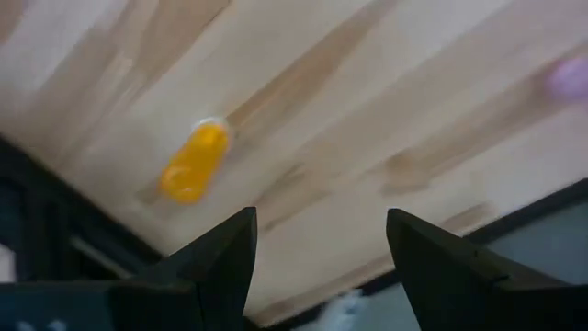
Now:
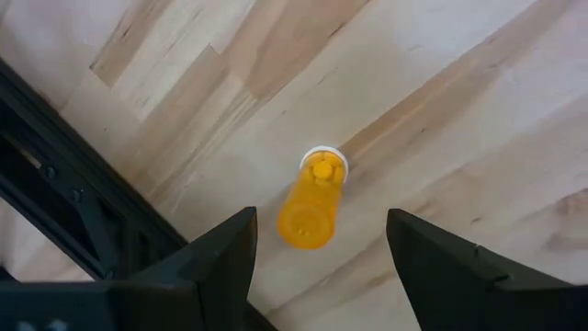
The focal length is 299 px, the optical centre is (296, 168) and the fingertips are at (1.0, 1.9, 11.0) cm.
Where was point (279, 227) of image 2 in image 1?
[163, 184]
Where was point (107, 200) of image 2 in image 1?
[6, 176]
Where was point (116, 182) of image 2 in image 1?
[14, 151]
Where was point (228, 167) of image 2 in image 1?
[129, 135]
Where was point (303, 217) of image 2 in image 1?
[190, 177]
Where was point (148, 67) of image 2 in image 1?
[32, 44]
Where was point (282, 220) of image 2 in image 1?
[168, 179]
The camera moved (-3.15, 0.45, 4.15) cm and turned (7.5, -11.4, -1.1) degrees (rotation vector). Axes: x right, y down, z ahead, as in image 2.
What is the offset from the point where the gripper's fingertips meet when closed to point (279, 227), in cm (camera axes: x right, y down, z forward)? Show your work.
Match in image 1: (163, 184)
Lens distortion: small
Without the rotation = (163, 184) rotated by (-7.5, 11.4, 1.1) degrees = (227, 220)
Parallax in x = 227 - 279 = -52 px
Pixels from centre = 227 - 296 = -69 px
Depth = (focal length · move right - pixels from centre · move ahead) / parallax = (299 · (-3.15) - (-69) · 4.15) / (-52) = (-941.85 - (-286.35)) / (-52) = -655.5 / (-52) = 12.6 cm
Right of the camera = (x - centre x) · depth / focal length = (279 - 296) · 12.6 / 299 = -0.7 cm
Down from the camera = (y - centre y) · depth / focal length = (227 - 168) · 12.6 / 299 = 2.5 cm
From the fingertips = (right, down, depth) - fingertips = (-0.7, 2.5, 12.6) - (1.0, 1.9, 11.0) = (-1.7, 0.6, 1.6) cm
Between the fingers? maybe
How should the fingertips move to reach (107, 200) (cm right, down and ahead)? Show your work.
Match in image 1: (6, 176)
Lens distortion: small
Without the rotation = (6, 176) rotated by (-7.5, 11.4, 1.1) degrees = (101, 207)
Parallax in y = 207 - 200 = 7 px, too small to triangulate
Depth by eye ≈ 20.0 cm
Right of the camera ≈ -12.8 cm
Down from the camera ≈ 2.2 cm
From the fingertips = (right, down, depth) - fingertips = (-12.8, 2.2, 20.0) - (1.0, 1.9, 11.0) = (-13.8, 0.3, 9.0) cm
Between the fingers? no
